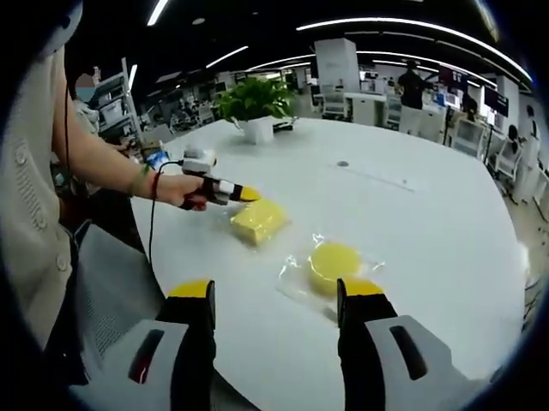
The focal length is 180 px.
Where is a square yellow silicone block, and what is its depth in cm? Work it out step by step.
Position in the image: (256, 220)
Endpoints: (241, 234), (280, 206)
Size in pixels = √((280 - 241)² + (234 - 206)²) = 48 px
Actual size ≈ 9.6 cm
Distance from the camera = focal length × actual size / size in pixels = 180 × 9.6 / 48 = 36.0 cm
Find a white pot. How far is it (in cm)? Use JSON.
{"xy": [258, 132], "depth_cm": 79.3}
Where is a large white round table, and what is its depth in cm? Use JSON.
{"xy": [429, 223], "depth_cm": 29.5}
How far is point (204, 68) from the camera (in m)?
4.423
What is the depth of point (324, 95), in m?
2.928
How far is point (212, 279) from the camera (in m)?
0.293
